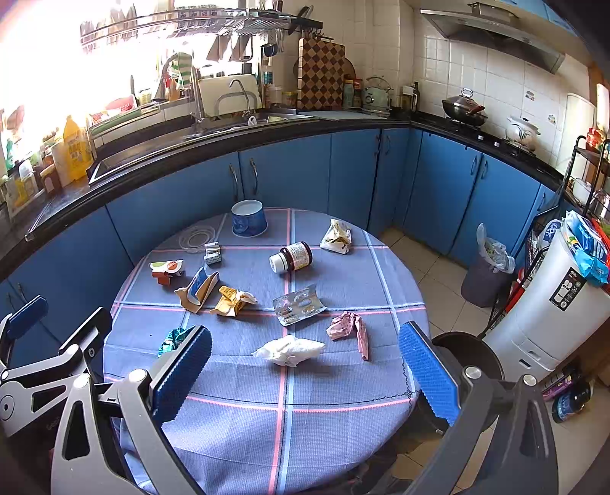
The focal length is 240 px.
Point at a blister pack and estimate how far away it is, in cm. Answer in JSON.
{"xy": [299, 305], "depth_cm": 36.0}
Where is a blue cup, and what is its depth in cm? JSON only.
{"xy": [248, 218], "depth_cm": 47.8}
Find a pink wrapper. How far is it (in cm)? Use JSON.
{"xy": [349, 330], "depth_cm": 32.2}
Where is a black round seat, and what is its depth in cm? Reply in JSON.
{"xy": [467, 352], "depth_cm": 38.1}
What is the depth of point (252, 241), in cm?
48.8
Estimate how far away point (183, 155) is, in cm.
46.8
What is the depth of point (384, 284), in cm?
40.0
